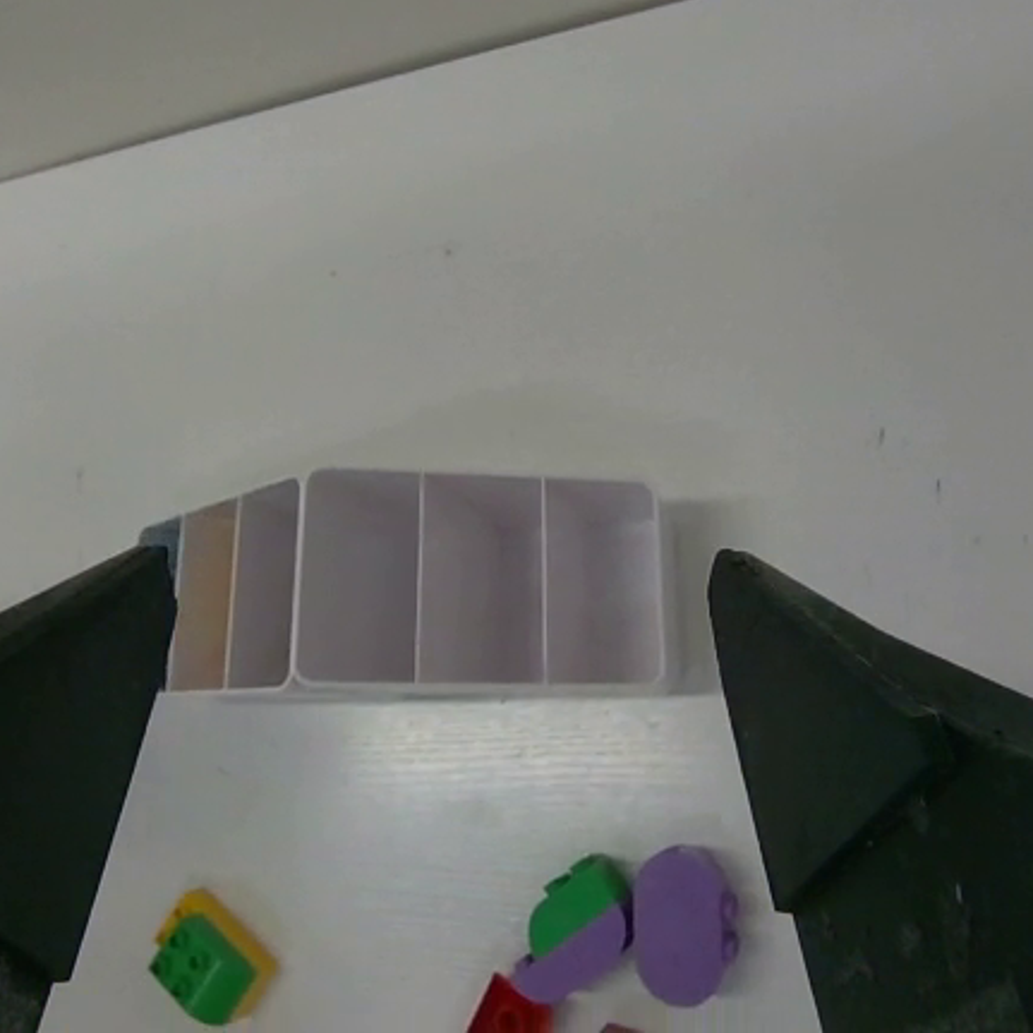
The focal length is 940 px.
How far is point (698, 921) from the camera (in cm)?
40.8
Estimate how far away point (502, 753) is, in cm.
49.1
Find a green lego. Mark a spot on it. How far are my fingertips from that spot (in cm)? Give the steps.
Where the fingertips would meet: pixel (436, 572), depth ≈ 14.9 cm
Green lego: pixel (593, 887), depth ≈ 42.8 cm
Forward = object depth - fingertip depth = 42.8 - 14.9 = 27.9 cm
Right of the fingertips ≈ 6.0 cm
Down from the fingertips ≈ 18.1 cm
Distance = sqrt(forward^2 + right^2 + down^2) = sqrt(27.9^2 + 6.0^2 + 18.1^2) = 33.8 cm
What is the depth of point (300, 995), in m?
0.492
